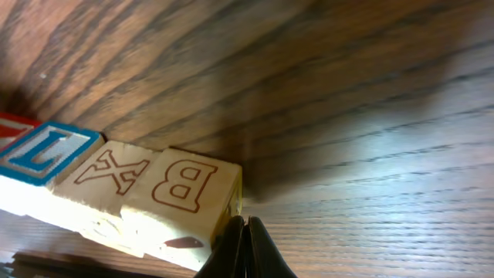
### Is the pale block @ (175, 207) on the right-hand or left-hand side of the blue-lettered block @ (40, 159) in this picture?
Right.

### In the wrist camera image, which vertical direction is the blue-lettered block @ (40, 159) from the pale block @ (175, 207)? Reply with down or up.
Up.

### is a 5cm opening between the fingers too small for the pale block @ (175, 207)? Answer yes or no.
No.

